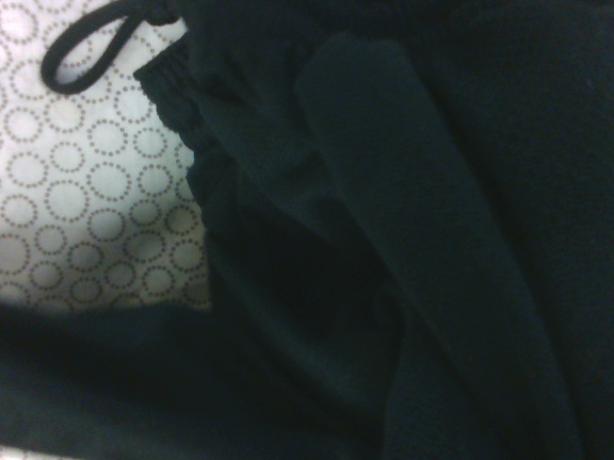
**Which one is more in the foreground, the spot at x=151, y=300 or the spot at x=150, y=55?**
the spot at x=150, y=55

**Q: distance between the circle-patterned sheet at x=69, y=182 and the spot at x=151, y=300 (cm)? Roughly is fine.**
6 cm

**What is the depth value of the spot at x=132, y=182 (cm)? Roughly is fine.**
25 cm

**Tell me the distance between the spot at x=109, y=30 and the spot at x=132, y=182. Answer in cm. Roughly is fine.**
6 cm

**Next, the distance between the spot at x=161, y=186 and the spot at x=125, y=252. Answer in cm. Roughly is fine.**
3 cm

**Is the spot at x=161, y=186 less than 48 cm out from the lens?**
yes

